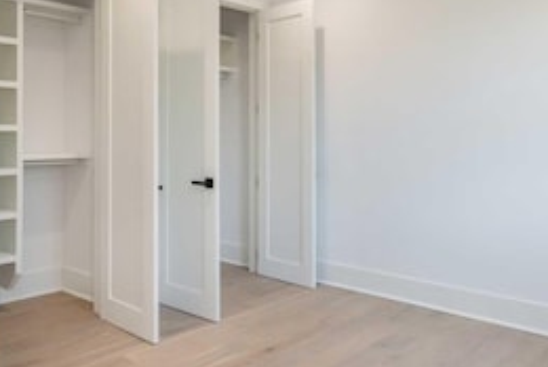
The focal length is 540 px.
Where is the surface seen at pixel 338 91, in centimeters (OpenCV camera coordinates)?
(52, -82, 471)

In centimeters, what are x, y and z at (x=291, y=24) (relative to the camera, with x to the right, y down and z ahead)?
(13, -141, 465)

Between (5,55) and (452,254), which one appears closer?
(5,55)

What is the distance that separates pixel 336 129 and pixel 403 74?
2.45ft

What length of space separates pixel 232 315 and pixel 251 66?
225 centimetres

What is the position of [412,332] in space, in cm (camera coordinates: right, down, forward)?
(86, 94, 380)

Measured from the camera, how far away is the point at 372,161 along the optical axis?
4574mm

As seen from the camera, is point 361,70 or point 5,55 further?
point 361,70

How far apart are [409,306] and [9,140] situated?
3.17 m

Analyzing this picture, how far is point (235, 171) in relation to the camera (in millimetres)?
5419

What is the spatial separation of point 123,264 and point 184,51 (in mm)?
1556

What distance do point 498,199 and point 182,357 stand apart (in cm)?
239

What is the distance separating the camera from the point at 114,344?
10.9ft

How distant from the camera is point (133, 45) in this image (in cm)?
331

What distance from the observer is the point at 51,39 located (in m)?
4.11

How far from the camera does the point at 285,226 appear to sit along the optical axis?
193 inches

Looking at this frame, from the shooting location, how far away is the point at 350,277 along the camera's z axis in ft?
15.6

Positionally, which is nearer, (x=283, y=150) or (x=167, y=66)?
(x=167, y=66)

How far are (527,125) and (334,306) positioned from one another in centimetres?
186

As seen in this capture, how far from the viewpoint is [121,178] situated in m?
3.51

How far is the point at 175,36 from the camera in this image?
12.7 ft
